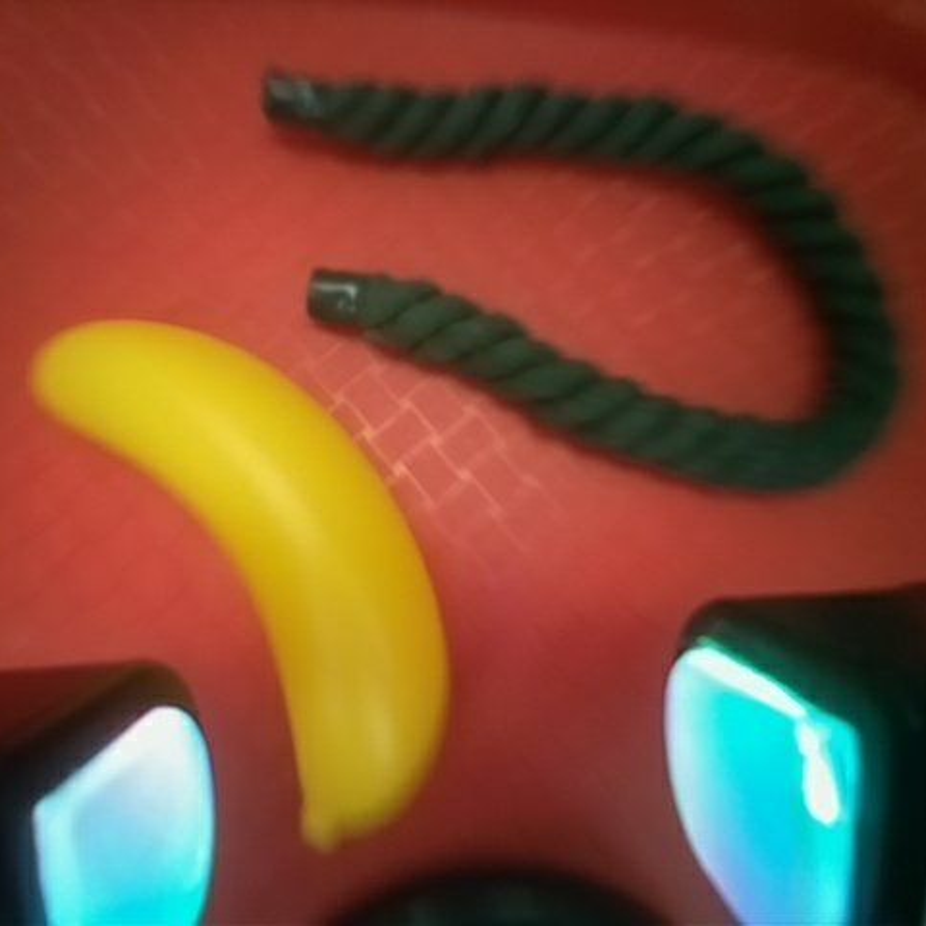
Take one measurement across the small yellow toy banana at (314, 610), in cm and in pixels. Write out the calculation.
Real size ≈ 8.3 cm
Endpoints: (136, 321), (421, 784)
Apparent size = sqrt((421 - 136)^2 + (784 - 321)^2) = 544 px
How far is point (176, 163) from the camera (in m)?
0.118
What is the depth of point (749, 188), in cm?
11.4
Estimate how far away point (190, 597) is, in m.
0.109
